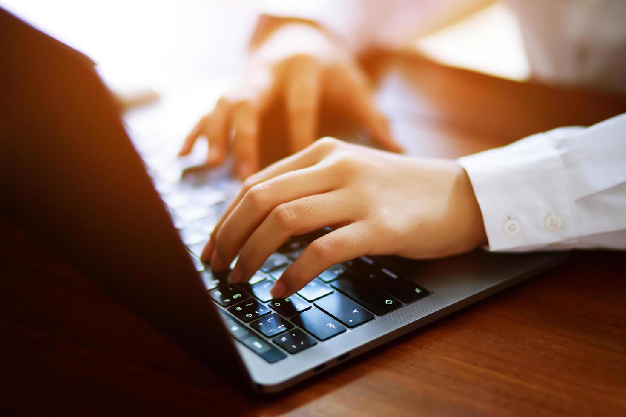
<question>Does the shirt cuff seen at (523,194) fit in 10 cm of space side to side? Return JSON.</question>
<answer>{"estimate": true}</answer>
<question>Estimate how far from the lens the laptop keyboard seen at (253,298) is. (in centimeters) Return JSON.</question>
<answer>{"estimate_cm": 43.6}</answer>
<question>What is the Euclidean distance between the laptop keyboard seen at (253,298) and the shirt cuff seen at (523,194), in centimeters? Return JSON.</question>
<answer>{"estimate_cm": 19.6}</answer>
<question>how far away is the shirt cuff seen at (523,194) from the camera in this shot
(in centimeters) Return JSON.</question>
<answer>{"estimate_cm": 49.9}</answer>
